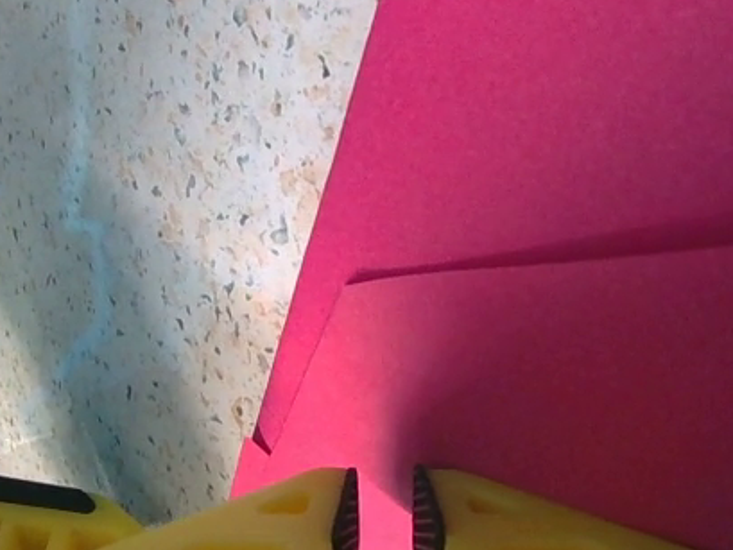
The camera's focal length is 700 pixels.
What's the distance from my viewpoint to pixel x=382, y=515? Answer: 10.1 centimeters
What's the distance from my viewpoint to pixel x=343, y=334? Answer: 10.0 centimeters
What's the distance from my viewpoint to pixel x=158, y=190? Answer: 13.9 centimeters
What's the distance from my viewpoint to pixel x=518, y=113? Answer: 7.5 centimeters
What's the distance from my viewpoint to pixel x=235, y=359? Answer: 12.9 centimeters
What's the distance from my viewpoint to pixel x=29, y=147? Answer: 18.6 centimeters
Looking at this photo, what's the depth of pixel x=542, y=97? Answer: 7.3 centimeters
